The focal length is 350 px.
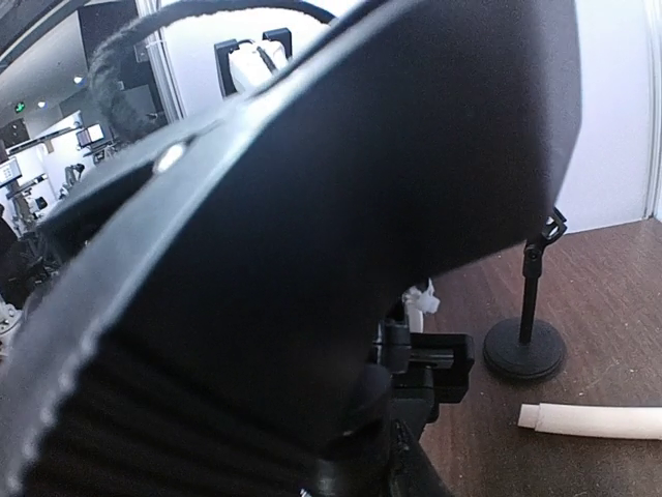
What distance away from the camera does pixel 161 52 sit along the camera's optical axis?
0.552 m

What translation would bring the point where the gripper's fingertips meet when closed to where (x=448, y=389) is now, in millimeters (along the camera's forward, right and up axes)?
(60, 52, -14)

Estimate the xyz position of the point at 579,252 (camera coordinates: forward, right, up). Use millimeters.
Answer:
(552, 459, -12)

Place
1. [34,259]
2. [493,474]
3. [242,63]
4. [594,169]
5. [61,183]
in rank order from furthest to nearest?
[61,183] > [34,259] > [594,169] > [242,63] > [493,474]

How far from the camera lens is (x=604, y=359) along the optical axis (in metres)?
0.346

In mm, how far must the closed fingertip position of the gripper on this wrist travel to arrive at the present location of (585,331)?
468

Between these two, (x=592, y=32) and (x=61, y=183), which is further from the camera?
(x=61, y=183)

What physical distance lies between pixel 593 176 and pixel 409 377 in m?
0.734

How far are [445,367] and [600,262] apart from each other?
56.0 cm

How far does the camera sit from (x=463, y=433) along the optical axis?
333 millimetres

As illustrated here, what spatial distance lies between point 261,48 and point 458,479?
0.502m

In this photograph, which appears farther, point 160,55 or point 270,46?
point 160,55

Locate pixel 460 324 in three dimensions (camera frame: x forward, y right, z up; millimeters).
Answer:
(488, 184, -116)

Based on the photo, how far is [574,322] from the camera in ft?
1.370

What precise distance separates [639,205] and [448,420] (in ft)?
2.374

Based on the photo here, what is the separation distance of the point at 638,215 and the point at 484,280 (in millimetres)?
507

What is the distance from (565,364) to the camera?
365 millimetres

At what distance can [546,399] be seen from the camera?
334 millimetres

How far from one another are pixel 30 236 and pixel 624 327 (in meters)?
3.587

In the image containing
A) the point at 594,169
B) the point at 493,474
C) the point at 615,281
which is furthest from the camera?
the point at 594,169

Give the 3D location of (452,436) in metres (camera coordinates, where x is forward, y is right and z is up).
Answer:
(0.334, 0.129, -0.210)

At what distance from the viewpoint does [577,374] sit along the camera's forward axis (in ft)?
1.135

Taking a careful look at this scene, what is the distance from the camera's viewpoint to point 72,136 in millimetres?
2958

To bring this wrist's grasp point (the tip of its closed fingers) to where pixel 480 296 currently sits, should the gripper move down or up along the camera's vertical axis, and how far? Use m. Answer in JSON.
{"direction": "down", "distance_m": 0.027}

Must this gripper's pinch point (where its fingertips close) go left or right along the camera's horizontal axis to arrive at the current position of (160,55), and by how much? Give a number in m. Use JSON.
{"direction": "left", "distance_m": 0.340}

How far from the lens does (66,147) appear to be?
2.876 m

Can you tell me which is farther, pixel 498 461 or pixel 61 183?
pixel 61 183
